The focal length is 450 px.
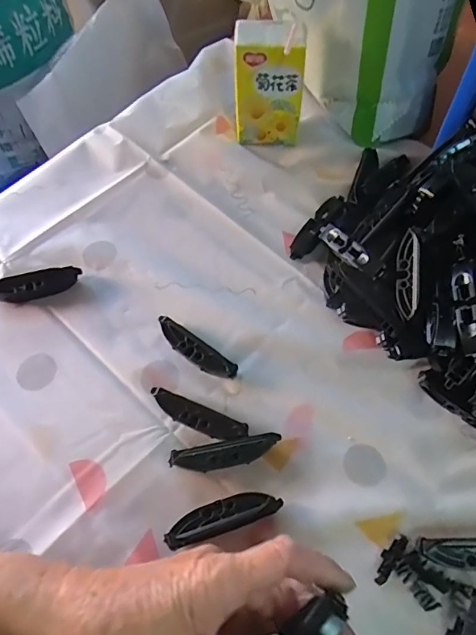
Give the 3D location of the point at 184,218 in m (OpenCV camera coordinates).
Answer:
(-0.052, -0.095, 0.436)

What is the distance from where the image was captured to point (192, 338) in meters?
0.367

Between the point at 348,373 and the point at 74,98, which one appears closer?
the point at 348,373

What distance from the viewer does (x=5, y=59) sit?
0.779 m

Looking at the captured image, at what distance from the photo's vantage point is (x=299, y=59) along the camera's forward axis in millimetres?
412

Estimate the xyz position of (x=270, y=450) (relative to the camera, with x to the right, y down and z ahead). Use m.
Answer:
(0.025, 0.101, 0.338)

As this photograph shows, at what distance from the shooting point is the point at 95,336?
392 millimetres

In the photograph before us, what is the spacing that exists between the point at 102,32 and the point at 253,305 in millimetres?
587

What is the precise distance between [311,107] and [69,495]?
46.4cm

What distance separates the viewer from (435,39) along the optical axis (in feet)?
1.361

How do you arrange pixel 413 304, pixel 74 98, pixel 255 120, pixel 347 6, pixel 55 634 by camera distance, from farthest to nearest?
1. pixel 74 98
2. pixel 255 120
3. pixel 347 6
4. pixel 413 304
5. pixel 55 634

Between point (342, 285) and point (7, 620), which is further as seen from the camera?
point (342, 285)

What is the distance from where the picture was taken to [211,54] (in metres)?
0.545

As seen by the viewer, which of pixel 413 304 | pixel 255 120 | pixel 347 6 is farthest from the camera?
pixel 255 120

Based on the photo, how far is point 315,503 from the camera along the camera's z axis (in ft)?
1.052

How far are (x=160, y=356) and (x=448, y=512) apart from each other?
0.249m

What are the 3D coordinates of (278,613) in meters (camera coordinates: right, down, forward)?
(0.022, 0.165, 0.245)

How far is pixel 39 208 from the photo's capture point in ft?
1.475

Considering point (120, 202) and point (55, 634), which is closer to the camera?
point (55, 634)

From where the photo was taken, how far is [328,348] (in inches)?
14.75

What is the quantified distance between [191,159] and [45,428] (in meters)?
0.300

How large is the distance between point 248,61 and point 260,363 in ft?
0.913

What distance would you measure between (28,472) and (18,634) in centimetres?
13.5
